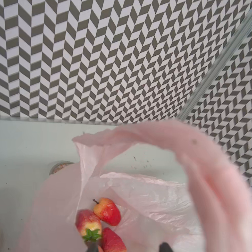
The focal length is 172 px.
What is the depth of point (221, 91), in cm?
69.1
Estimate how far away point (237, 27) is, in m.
0.598
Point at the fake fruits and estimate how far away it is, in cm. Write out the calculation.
Location: (112, 241)
Opposite edges: (103, 249), (123, 243)
Span in the image = sqrt((123 - 103)**2 + (249 - 243)**2) = 21 px
Physical span ~ 4.2 cm
Distance = focal length * physical span / span in the image = 172 * 4.2 / 21 = 34.4 cm
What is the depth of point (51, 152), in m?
0.491
